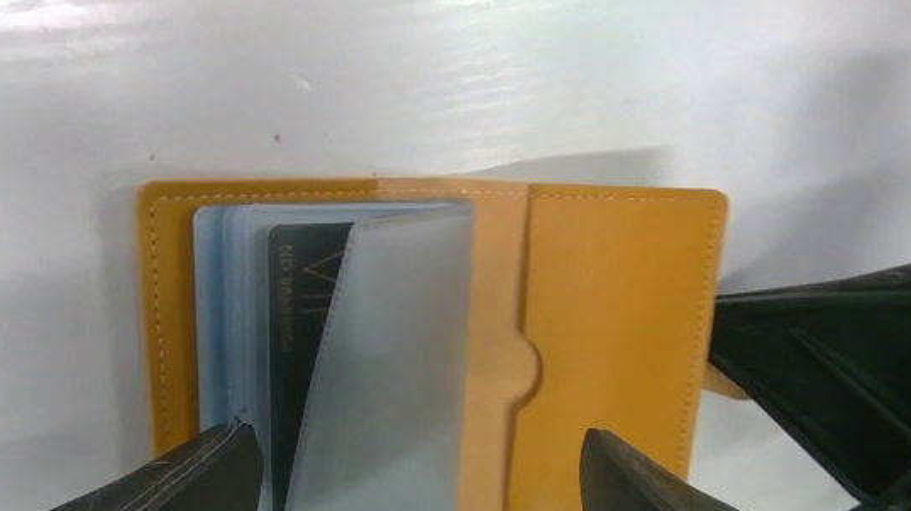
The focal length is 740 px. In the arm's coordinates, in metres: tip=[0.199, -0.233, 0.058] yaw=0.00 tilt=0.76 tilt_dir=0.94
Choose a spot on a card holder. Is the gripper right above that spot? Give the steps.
Card holder: pixel (591, 256)
Going straight down, the gripper lands at: (352, 390)
Error right in the image ≈ 0.069 m
Error up in the image ≈ 0.028 m
Image right, in the arm's axes = (cos(yaw), sin(yaw)) = (cos(0.00), sin(0.00)) = (1.000, 0.000)
Image up, in the arm's axes = (-sin(yaw), cos(yaw)) = (0.000, 1.000)
Move = error right × image right + error up × image up = 0.069 × (1.000, 0.000) + 0.028 × (0.000, 1.000) = (0.069, 0.028) m
Target = tip + move = (0.199, -0.233) + (0.069, 0.028) = (0.268, -0.205) m
Length of the move = √(0.069² + 0.028²) = 0.074 m
Lined up (within 0.02 m)? 0.074 ≥ 0.02, so no
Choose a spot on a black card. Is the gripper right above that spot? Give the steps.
Black card: pixel (307, 244)
Going straight down, the gripper lands at: (352, 390)
Error right in the image ≈ -0.010 m
Error up in the image ≈ 0.036 m
Image right, in the arm's axes = (cos(yaw), sin(yaw)) = (cos(0.00), sin(0.00)) = (1.000, 0.000)
Image up, in the arm's axes = (-sin(yaw), cos(yaw)) = (0.000, 1.000)
Move = error right × image right + error up × image up = -0.010 × (1.000, 0.000) + 0.036 × (0.000, 1.000) = (-0.010, 0.036) m
Target = tip + move = (0.199, -0.233) + (-0.010, 0.036) = (0.189, -0.197) m
Length of the move = √((-0.010)² + 0.036²) = 0.037 m
Lined up (within 0.02 m)? 0.037 ≥ 0.02, so no
